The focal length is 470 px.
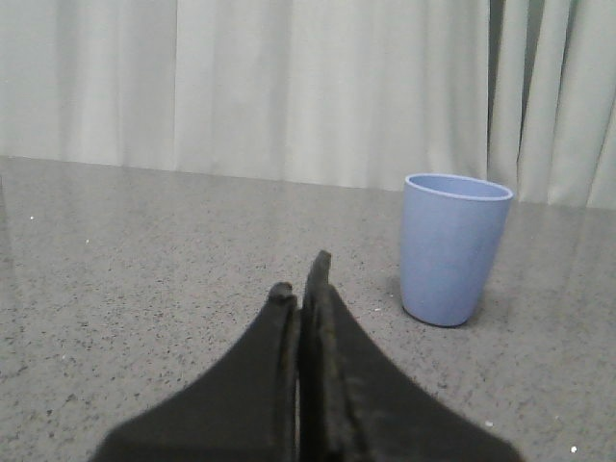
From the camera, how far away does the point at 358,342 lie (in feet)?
0.294

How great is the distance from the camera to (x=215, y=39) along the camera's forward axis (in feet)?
2.397

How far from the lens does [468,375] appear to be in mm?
309

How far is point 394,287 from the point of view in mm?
430

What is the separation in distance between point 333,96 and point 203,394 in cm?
72.3

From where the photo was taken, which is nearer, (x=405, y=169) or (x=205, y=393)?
(x=205, y=393)

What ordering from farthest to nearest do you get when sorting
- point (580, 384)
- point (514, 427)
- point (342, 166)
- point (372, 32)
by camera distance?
point (342, 166), point (372, 32), point (580, 384), point (514, 427)

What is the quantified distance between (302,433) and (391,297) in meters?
0.329

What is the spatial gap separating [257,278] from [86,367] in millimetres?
167

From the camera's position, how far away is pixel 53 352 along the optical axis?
0.294 meters

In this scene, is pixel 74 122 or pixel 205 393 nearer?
pixel 205 393

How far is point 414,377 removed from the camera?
30.1 centimetres

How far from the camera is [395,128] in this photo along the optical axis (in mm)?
772

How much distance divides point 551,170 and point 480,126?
0.155 meters

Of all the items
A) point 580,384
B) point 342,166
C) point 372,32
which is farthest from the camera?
point 342,166

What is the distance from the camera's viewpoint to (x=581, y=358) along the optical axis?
341 millimetres

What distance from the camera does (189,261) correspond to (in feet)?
1.462

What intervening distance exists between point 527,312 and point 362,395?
0.384 m

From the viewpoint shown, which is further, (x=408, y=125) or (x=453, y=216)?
(x=408, y=125)

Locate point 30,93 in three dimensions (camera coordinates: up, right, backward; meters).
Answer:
(0.185, -0.444, -0.760)

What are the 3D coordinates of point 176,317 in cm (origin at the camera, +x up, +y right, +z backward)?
(-7.9, -9.7, -34.6)

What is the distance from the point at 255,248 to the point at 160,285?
12.3cm

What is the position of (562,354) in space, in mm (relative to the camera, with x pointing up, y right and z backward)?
(-105, 183, -344)
